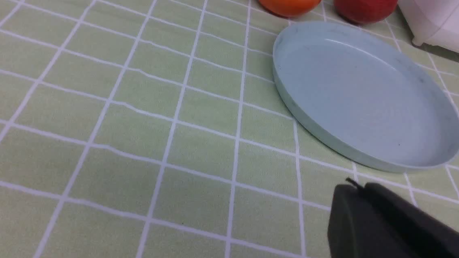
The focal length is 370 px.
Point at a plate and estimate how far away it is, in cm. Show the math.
Position in the image: (290, 88)
Opposite edges: (274, 43), (454, 155)
Apparent size = sqrt((454 - 274)^2 + (155 - 43)^2) = 212 px
Physical size ≈ 18.4 cm
Depth = focal length * physical size / apparent size = 370 * 18.4 / 212 = 32.1 cm
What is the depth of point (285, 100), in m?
0.307
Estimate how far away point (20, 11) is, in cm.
29.2
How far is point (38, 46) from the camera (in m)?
0.272
